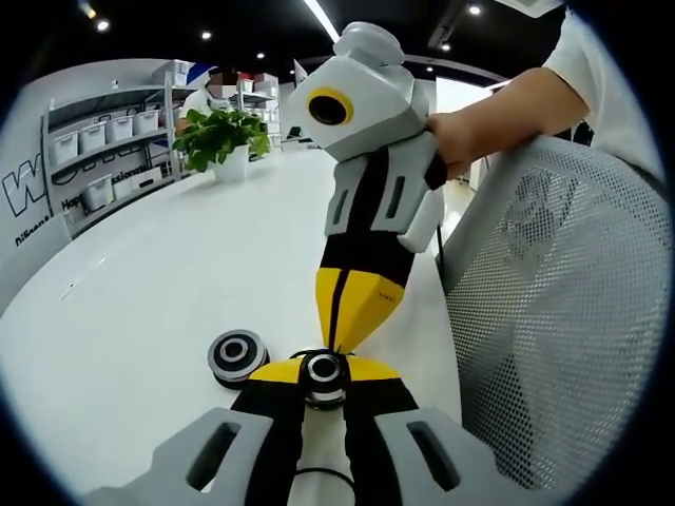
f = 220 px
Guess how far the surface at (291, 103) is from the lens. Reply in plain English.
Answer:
About 11.1 cm.
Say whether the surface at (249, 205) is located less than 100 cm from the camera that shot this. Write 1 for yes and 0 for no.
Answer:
1
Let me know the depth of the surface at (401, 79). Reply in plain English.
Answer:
The camera is 9.3 cm from the surface at (401, 79).
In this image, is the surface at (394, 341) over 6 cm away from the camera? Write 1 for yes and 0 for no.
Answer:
1
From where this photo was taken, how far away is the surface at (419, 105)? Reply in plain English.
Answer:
It's 10.1 cm away.
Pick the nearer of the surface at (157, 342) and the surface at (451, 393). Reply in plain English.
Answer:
The closer one is the surface at (451, 393).
